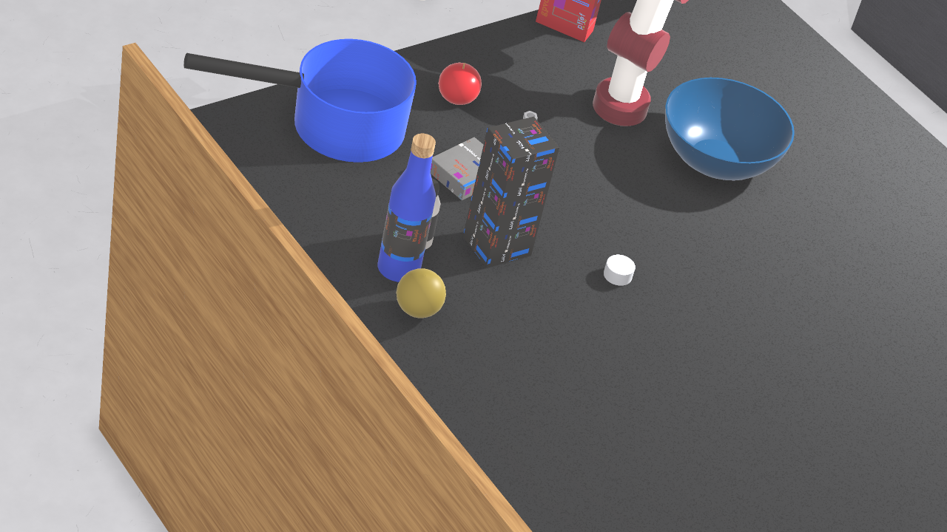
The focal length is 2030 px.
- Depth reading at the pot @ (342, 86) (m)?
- 3.05 m
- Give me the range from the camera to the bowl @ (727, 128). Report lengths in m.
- 3.12 m
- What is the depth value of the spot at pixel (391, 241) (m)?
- 2.73 m
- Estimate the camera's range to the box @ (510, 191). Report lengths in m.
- 2.73 m
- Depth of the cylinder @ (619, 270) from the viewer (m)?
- 2.84 m
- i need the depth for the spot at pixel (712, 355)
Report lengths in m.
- 2.78 m
